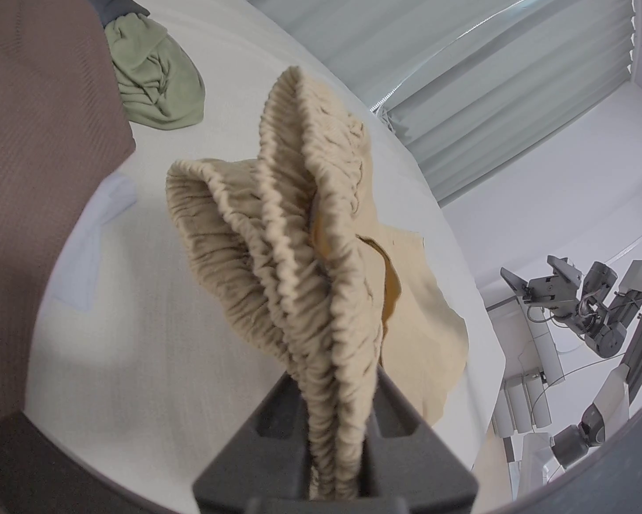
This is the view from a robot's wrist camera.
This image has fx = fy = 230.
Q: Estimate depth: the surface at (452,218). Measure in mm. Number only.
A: 1974
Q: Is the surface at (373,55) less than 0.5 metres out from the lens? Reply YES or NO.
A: NO
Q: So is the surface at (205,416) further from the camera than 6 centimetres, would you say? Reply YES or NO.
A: YES
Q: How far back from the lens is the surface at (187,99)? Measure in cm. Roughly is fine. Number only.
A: 15
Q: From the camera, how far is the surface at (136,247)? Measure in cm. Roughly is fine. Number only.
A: 11
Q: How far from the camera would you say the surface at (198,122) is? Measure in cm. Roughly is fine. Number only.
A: 18
